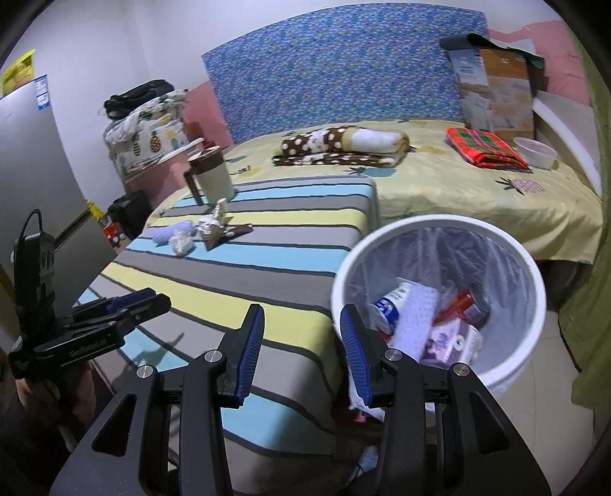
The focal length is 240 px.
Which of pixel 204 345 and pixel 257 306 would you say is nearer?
pixel 257 306

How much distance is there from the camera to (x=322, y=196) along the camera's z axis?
447 millimetres

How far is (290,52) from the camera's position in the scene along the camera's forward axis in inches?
42.37

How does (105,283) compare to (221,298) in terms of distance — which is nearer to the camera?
(221,298)

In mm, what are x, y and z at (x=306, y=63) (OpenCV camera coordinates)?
(51, -1177, 1109)

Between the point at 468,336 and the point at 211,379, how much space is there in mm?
237

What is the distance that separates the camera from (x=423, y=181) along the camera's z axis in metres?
0.558

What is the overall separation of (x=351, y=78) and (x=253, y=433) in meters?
1.576

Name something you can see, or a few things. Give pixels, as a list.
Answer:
- lined white trash bin (531, 336)

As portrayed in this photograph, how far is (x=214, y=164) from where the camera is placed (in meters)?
0.496

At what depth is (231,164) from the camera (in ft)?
3.840

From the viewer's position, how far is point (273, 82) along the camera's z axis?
1246 millimetres

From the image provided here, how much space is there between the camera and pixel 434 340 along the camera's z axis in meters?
0.210

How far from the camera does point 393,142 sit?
64.9cm

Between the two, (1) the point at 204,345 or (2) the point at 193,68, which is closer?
(1) the point at 204,345

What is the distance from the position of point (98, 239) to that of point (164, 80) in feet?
3.543

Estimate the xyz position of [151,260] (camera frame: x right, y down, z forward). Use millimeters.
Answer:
(-310, 14, 428)

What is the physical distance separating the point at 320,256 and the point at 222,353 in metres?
0.242
